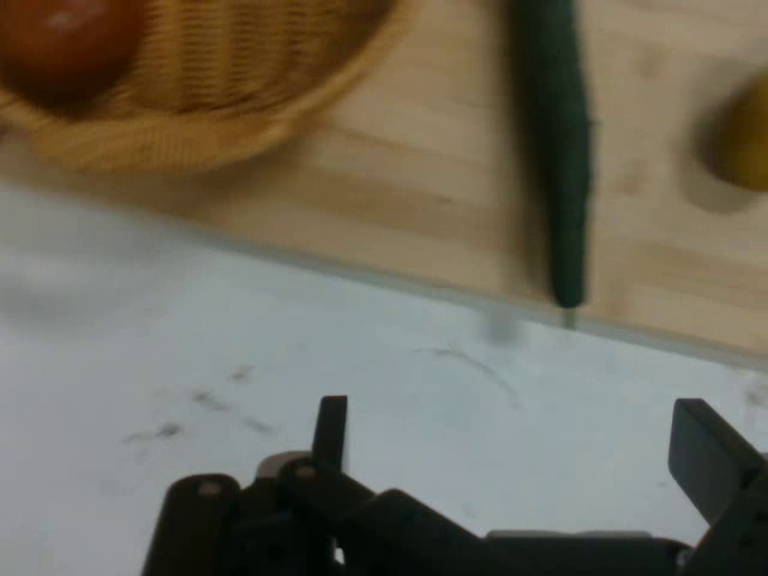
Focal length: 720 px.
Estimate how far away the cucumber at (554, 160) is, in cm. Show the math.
True size: about 3.0 cm
Opposite edges: (534, 163), (592, 155)
Size in the image = sqrt((592 - 534)^2 + (163 - 155)^2) = 59 px
Distance = focal length * true size / size in the image = 720 * 3.0 / 59 = 36.6 cm
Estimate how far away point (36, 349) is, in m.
0.374
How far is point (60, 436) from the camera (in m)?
0.368
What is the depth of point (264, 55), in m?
0.376
